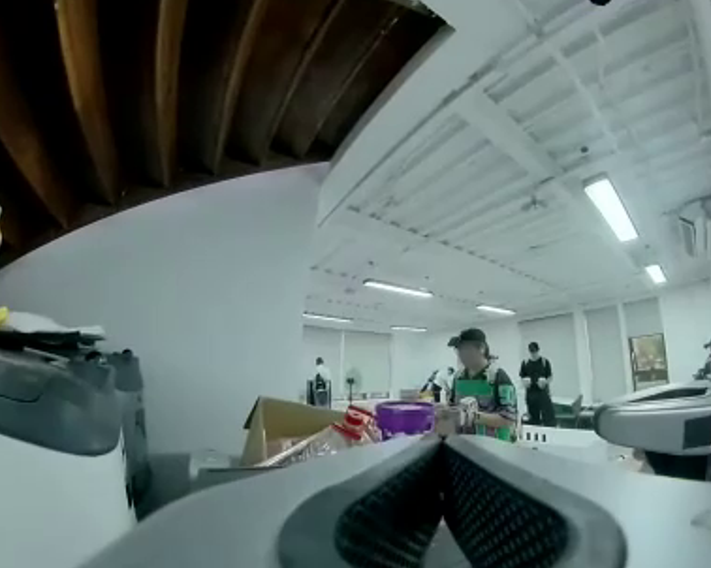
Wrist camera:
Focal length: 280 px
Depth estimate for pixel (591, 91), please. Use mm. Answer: 1069 mm
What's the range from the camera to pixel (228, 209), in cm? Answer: 165.6 cm
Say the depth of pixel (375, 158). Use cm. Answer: 176.5 cm
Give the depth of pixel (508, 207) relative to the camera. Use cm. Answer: 230.3 cm
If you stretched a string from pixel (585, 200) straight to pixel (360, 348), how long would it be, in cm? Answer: 441.2 cm
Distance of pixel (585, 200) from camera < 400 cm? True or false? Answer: True
